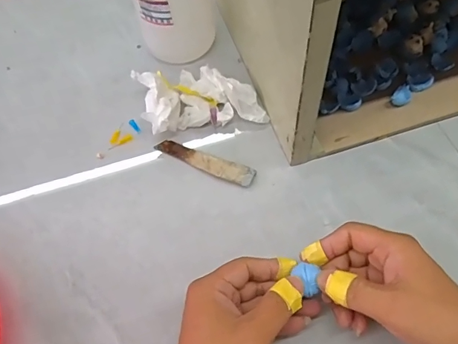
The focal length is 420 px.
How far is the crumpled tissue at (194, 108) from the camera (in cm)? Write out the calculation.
Opposite edges: (141, 115), (260, 104)
Physical size ≈ 14.0 cm
Size in the image = √((260 - 141)² + (115 - 104)²) = 120 px
Distance from the camera = focal length · physical size / size in the image = 420 · 14.0 / 120 = 49.0 cm
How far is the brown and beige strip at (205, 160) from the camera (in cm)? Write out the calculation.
Opposite edges: (155, 145), (253, 179)
Physical size ≈ 11.5 cm
Size in the image = √((253 - 155)² + (179 - 145)²) = 104 px
Distance from the camera = focal length · physical size / size in the image = 420 · 11.5 / 104 = 46.4 cm
